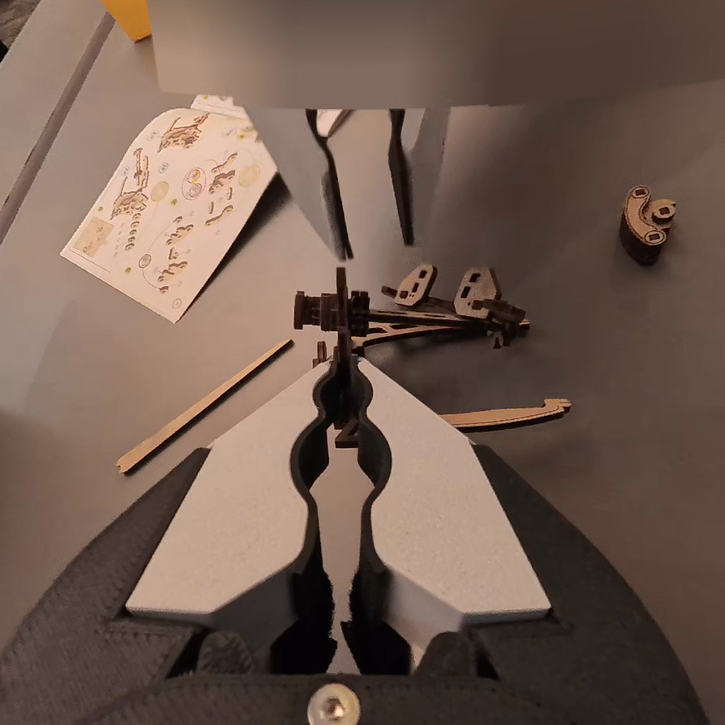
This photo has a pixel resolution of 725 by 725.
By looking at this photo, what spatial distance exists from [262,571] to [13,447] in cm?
24.9

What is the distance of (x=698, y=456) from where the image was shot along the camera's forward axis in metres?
0.148

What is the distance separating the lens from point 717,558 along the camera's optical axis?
0.132 meters

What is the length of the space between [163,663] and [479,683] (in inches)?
1.60

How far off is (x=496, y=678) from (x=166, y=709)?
0.041 metres

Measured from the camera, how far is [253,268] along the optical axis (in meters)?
0.254

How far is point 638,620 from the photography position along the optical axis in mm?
61

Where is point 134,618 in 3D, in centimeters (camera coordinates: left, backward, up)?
(3.3, -6.0, -3.8)

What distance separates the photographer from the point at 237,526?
0.074 metres

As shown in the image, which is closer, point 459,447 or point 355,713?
point 355,713

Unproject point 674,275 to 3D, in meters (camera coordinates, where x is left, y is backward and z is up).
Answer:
(-0.122, -0.182, 0.033)

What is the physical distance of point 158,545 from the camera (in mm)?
70

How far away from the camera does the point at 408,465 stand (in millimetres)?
89

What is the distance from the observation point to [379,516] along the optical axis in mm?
77

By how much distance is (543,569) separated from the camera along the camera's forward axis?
6.8 cm

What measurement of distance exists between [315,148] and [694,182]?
6.74 inches

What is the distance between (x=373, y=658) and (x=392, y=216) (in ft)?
0.667

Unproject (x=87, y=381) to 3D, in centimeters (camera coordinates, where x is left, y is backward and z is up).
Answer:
(15.8, -24.7, -1.3)

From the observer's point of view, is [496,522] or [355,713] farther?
[496,522]

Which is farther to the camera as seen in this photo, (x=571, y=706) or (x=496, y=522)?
(x=496, y=522)
